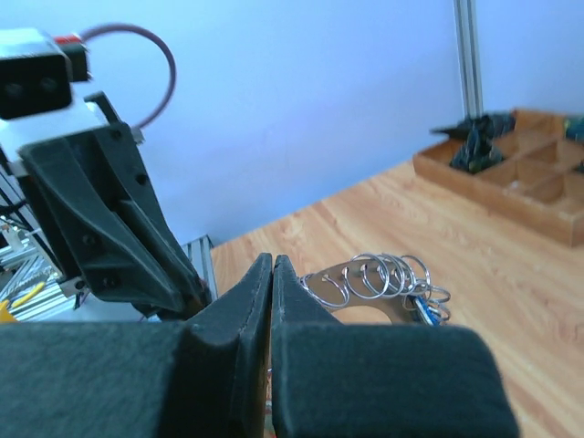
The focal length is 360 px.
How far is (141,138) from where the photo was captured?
0.24m

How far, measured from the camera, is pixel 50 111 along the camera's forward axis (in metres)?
0.22

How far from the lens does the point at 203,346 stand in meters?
0.04

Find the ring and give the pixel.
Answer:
[360,297]

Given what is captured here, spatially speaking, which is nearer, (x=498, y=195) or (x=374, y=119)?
(x=498, y=195)

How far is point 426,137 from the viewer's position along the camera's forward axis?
891mm

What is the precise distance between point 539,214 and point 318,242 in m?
0.34

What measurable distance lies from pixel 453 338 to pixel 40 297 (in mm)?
1029

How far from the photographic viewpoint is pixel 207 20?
2.199 feet

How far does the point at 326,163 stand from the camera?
2.769 feet

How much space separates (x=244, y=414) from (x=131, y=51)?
2.442 feet

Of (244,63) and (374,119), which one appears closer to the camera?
(244,63)

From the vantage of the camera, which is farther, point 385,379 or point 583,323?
point 583,323

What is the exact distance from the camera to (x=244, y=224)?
2.781 ft

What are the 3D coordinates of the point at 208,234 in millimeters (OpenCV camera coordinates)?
(-189, 41, 833)

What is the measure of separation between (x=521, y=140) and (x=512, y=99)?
165mm

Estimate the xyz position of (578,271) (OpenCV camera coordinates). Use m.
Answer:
(0.348, 0.066, 0.421)

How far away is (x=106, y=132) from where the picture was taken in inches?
8.41
